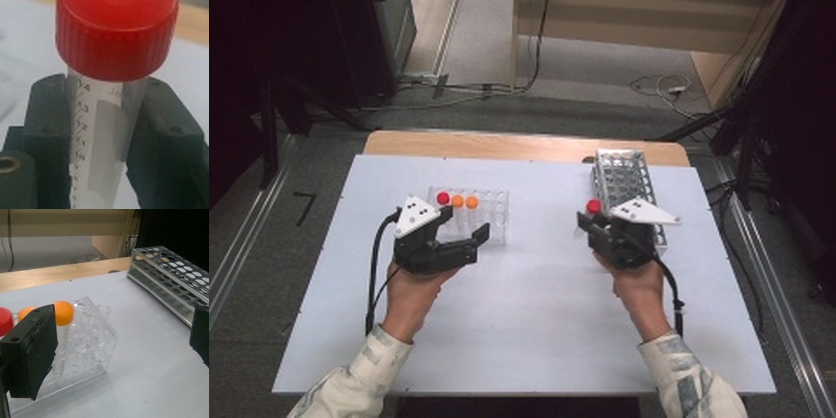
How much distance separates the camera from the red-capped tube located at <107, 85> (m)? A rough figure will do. ~0.06 m
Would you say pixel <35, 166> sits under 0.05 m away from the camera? No
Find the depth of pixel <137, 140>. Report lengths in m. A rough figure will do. ~0.09 m
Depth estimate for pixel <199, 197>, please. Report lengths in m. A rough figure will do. ~0.08 m
